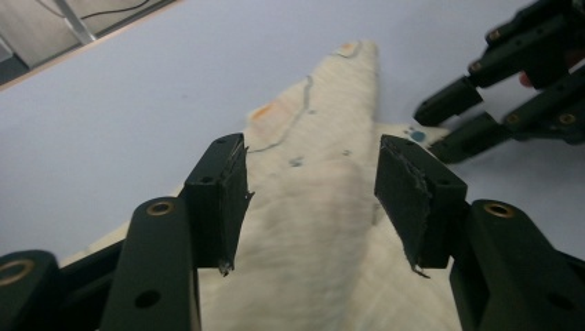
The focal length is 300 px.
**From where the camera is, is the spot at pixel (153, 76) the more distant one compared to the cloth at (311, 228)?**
Yes.

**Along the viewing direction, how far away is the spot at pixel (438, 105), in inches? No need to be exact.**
It's about 8 inches away.

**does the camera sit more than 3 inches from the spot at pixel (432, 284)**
Yes.

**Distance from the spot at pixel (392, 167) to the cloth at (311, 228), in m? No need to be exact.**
Around 0.09 meters.

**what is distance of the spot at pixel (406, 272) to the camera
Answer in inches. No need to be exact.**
About 7 inches from the camera.

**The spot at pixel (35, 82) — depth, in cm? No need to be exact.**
Looks like 27 centimeters.

